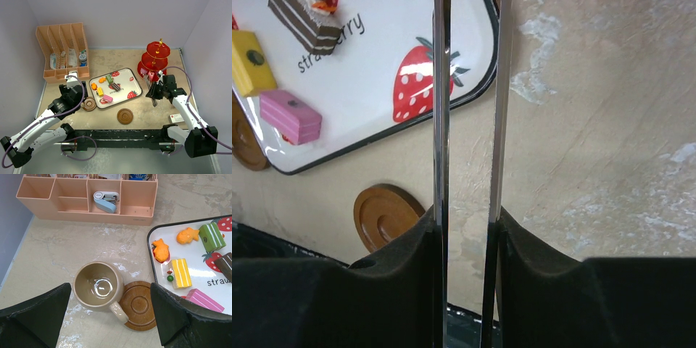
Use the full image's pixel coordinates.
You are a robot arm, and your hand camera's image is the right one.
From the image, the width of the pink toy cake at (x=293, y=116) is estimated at 1.7 inches.
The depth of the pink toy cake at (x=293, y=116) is 11.7 inches.
